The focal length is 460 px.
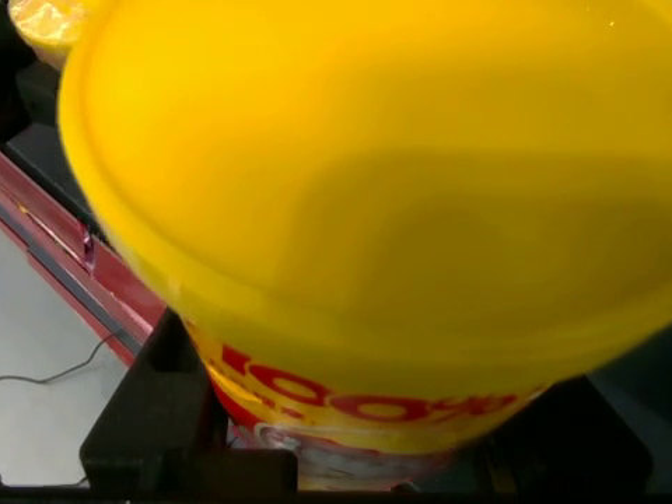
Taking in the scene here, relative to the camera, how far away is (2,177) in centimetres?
41.5

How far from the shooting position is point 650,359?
0.319 metres

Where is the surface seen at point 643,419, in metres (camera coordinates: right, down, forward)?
(0.189, 0.103, 0.301)

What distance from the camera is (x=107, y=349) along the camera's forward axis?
1203 millimetres

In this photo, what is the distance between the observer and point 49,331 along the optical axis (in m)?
1.207

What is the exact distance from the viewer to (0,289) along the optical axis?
1.256 m

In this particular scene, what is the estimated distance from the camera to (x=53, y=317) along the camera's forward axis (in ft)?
4.011

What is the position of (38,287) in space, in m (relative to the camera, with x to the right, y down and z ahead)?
(-0.852, 0.103, 1.258)

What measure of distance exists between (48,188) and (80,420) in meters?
0.962

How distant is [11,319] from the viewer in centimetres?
121.8

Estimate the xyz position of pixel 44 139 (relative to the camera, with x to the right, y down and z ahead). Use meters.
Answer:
(-0.279, -0.108, 0.420)

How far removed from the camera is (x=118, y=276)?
350 mm

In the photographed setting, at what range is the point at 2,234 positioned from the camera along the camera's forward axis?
133.3cm
